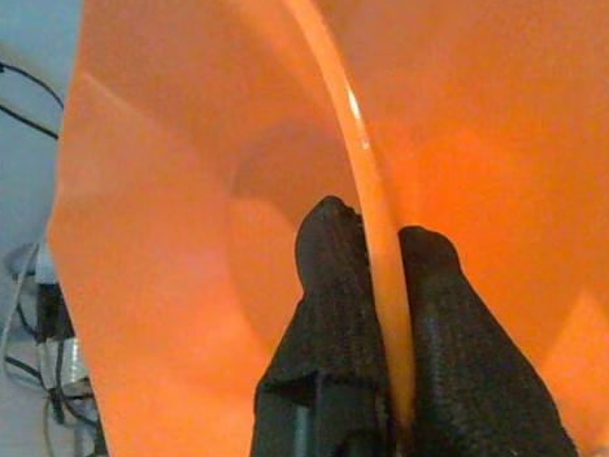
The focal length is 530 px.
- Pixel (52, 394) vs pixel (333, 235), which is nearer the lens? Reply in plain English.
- That's pixel (333, 235).
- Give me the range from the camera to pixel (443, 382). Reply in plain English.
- It's about 2.3 in away.
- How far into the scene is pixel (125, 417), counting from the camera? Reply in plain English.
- Roughly 8.0 in.
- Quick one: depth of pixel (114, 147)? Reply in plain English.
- The depth is 8.6 in.
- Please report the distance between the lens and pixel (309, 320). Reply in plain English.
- Estimated at 2.6 in.
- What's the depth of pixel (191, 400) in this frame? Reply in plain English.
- About 8.1 in from the camera.
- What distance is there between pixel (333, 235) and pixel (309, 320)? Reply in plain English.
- approx 0.7 in
